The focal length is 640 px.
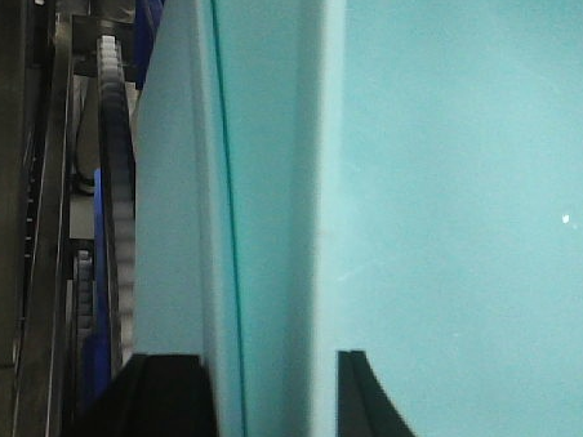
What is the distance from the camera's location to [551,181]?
24.2 cm

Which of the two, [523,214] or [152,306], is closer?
[152,306]

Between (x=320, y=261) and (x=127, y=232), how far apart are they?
504 millimetres

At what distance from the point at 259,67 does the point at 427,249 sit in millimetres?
123

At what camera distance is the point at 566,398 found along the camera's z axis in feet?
0.770

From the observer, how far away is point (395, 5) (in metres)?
0.212

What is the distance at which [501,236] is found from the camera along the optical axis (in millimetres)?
228

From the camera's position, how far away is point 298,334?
0.279 feet

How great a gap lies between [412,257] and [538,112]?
0.081 metres

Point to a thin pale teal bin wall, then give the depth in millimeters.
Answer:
[265, 183], 99 millimeters

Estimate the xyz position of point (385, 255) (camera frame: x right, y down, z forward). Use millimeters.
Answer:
(29, 12, 200)

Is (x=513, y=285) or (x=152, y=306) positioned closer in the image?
(x=152, y=306)

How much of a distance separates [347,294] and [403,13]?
9.5 cm

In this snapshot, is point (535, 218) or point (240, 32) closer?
point (240, 32)

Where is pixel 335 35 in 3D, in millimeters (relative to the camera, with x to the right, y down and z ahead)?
(6, -24, 83)

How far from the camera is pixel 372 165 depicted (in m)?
0.201

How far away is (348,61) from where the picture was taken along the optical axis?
0.198 m

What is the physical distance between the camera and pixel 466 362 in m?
0.213
